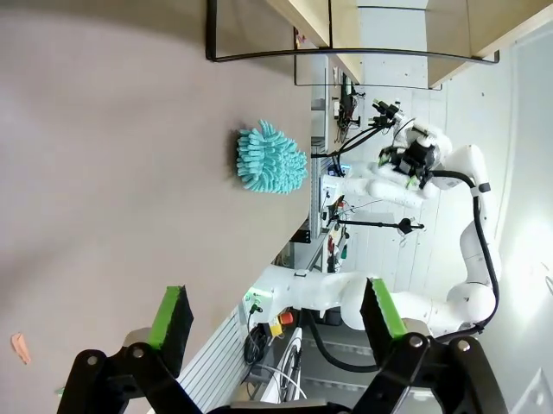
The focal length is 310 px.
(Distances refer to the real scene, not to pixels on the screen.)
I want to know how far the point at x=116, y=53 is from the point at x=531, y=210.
Estimated: 366.2 cm.
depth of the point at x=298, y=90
76.9 cm or so.
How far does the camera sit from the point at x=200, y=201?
39.8 cm or so.
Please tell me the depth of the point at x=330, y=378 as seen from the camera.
It's about 237.5 cm away.
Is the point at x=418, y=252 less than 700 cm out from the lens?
yep
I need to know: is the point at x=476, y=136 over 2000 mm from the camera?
yep
